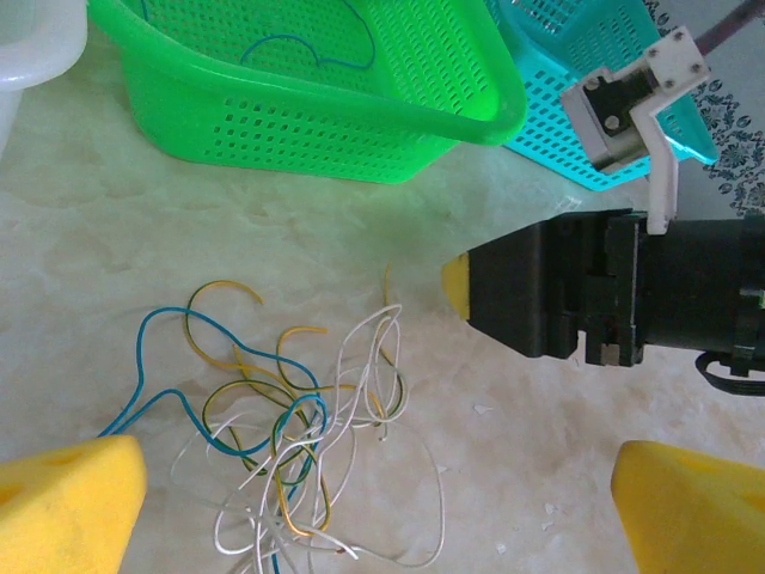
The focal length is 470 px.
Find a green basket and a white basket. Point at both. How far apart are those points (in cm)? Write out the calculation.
Green basket: at (442, 84), depth ≈ 35.6 cm
White basket: at (43, 32), depth ≈ 14.9 cm
Difference across the image ≈ 17.5 cm
Depth difference = 35.6 − 14.9 = 20.7 cm
Distance = √(difference across the image² + depth difference²) = √(17.5² + 20.7²) = 27.1 cm
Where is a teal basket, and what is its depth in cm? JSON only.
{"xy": [558, 41], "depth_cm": 63.9}
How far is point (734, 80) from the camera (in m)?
0.577
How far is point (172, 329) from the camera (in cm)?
23.0
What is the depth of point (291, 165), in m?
0.296
